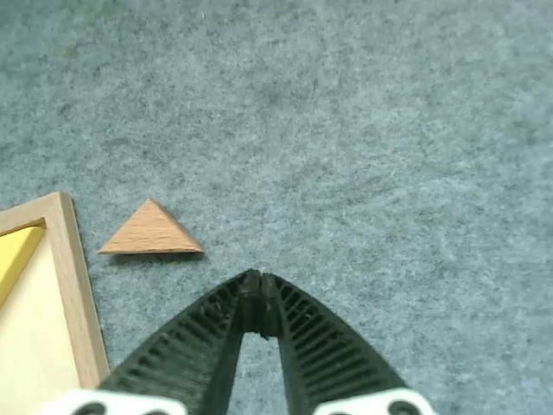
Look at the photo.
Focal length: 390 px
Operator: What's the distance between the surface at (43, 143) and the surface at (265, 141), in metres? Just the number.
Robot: 0.115
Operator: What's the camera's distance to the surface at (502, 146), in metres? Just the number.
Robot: 0.171
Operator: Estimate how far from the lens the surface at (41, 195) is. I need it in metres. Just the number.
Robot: 0.195
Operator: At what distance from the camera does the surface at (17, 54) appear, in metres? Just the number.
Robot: 0.212
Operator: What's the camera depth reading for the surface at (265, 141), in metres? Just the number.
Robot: 0.185
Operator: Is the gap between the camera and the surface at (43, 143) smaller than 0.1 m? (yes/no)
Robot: no
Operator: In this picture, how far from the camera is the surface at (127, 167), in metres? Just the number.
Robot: 0.191
